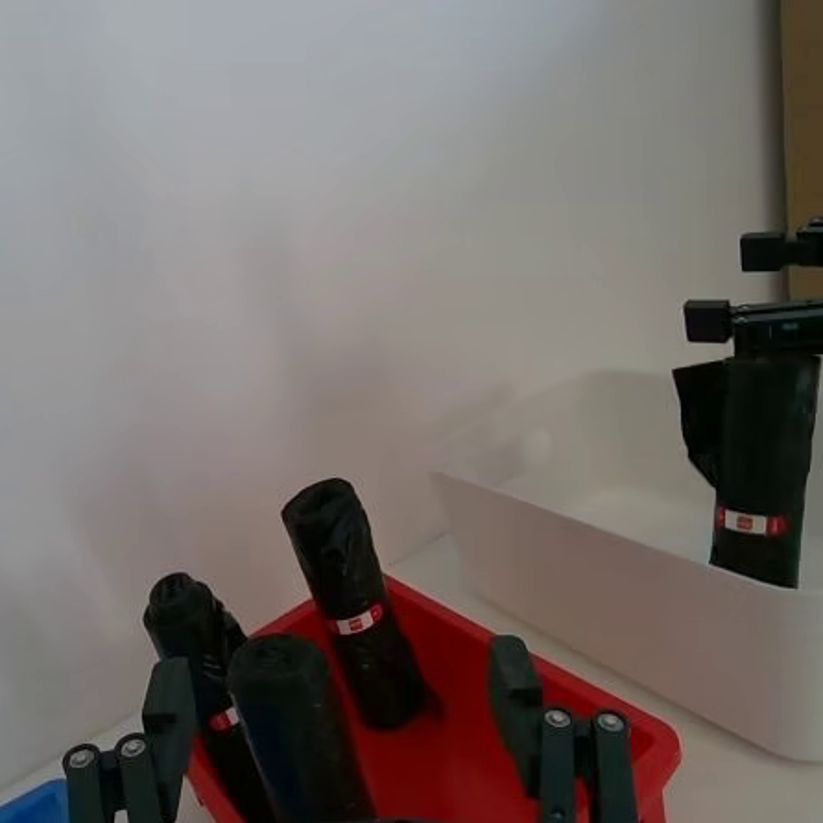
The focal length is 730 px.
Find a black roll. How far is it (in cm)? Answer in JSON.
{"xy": [325, 517], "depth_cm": 39.2}
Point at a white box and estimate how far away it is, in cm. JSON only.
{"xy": [574, 499], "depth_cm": 61.6}
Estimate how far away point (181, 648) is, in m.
0.35
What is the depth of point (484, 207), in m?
0.61
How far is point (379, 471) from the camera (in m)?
0.61
